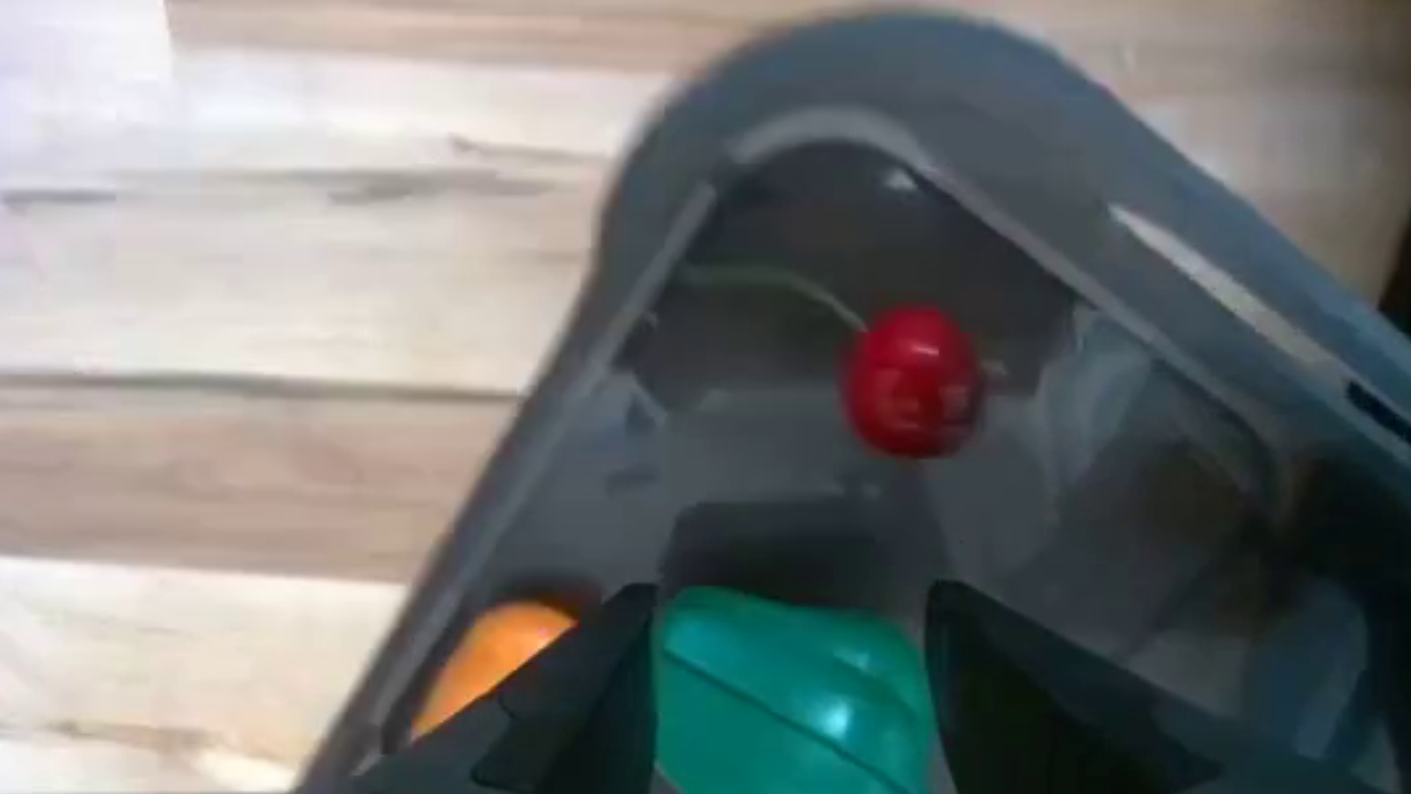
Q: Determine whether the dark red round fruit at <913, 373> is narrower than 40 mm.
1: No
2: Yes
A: 2
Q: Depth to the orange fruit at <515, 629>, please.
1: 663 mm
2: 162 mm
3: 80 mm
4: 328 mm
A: 2
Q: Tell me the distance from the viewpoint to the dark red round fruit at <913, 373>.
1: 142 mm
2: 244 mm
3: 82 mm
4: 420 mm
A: 1
